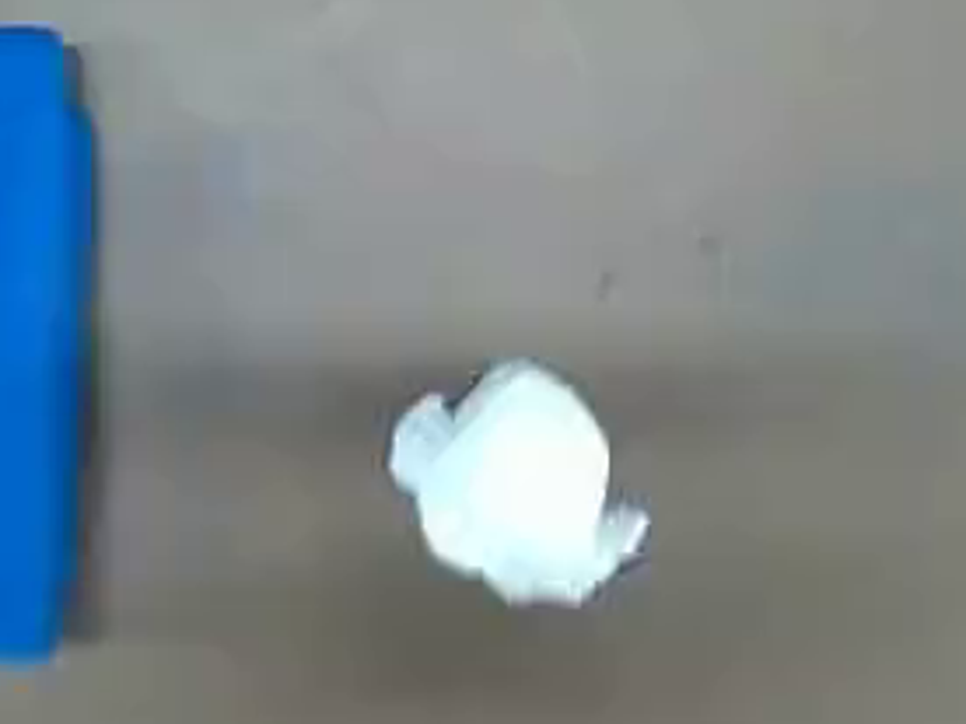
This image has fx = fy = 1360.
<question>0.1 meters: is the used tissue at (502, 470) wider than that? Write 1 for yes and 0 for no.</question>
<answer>0</answer>
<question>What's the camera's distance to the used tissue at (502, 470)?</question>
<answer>Looks like 0.417 meters.</answer>
